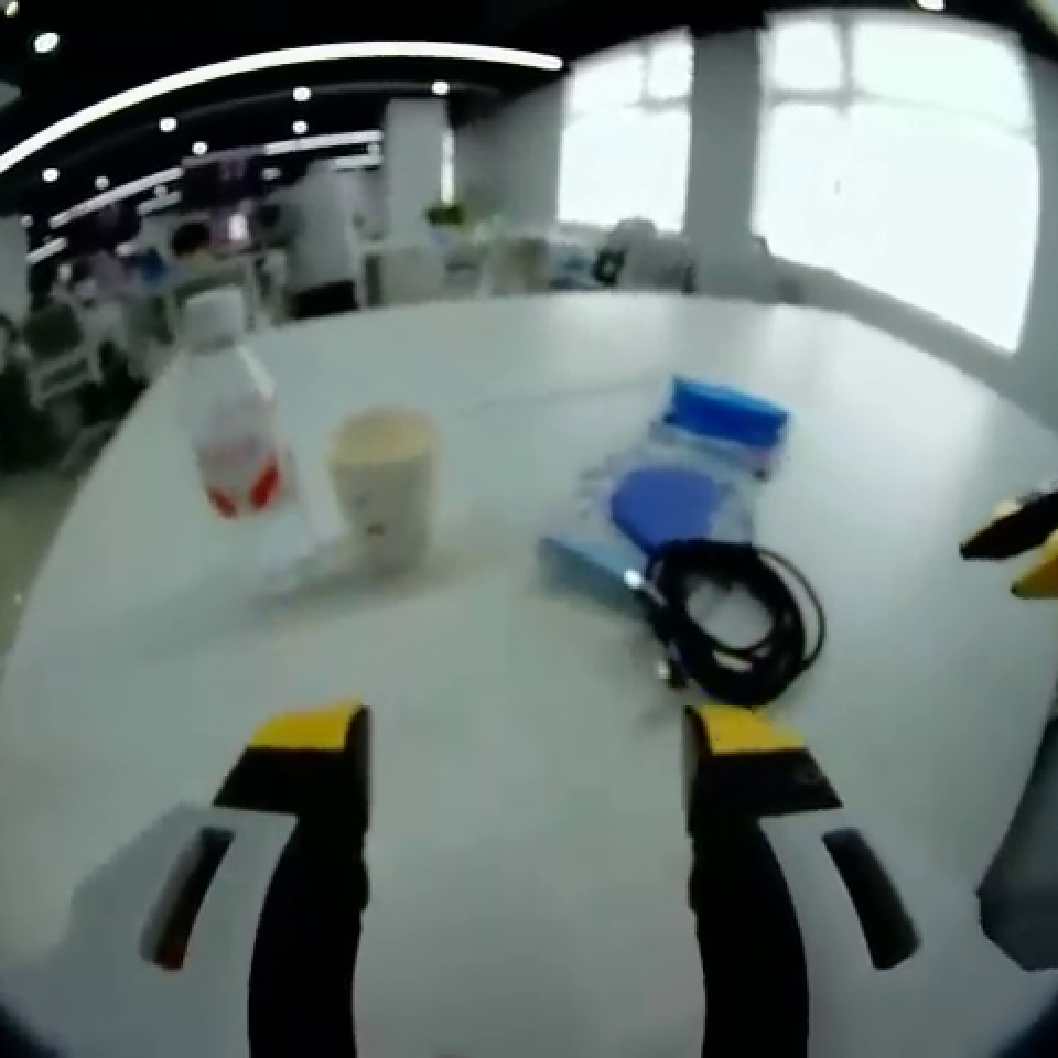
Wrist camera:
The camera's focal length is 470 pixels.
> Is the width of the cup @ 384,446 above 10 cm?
no
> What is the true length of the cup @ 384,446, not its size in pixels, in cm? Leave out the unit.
9.9
